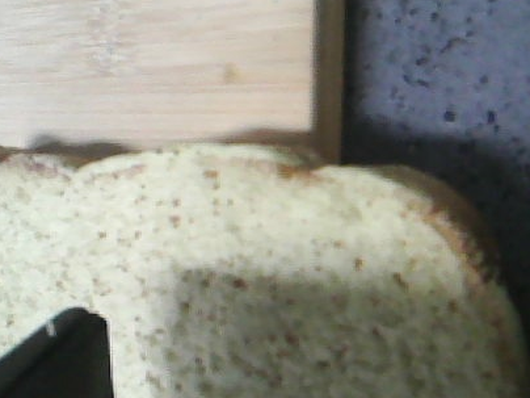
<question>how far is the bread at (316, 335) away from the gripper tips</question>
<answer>0.003 m</answer>
